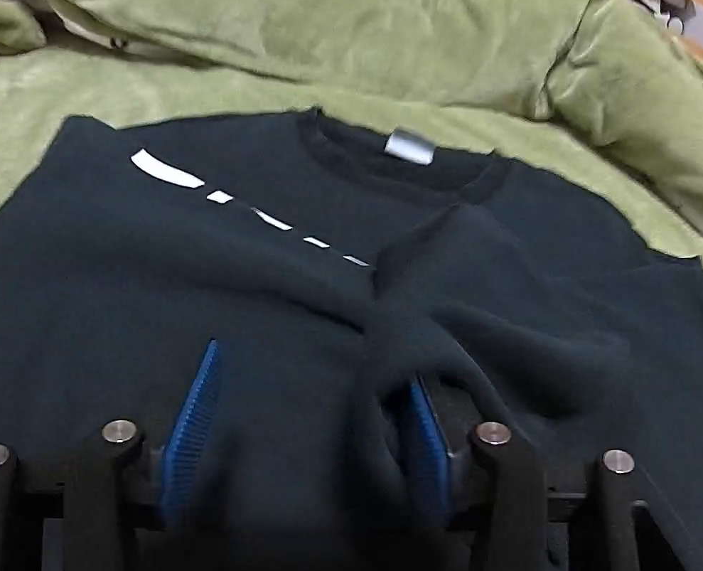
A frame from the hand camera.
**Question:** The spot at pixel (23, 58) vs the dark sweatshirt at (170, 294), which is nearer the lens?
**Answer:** The dark sweatshirt at (170, 294).

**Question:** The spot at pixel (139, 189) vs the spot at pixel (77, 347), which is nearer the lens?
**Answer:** The spot at pixel (77, 347).

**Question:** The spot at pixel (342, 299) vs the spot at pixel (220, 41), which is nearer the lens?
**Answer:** The spot at pixel (342, 299).

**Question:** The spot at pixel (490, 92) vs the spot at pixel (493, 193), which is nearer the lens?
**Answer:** The spot at pixel (493, 193).

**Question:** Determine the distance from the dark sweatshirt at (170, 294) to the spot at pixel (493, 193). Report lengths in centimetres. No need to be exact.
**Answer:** 23 centimetres.

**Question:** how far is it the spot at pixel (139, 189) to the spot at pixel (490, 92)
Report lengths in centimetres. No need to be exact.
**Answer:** 33 centimetres.

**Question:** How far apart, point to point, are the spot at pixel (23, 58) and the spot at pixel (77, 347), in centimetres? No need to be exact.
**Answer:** 48 centimetres.

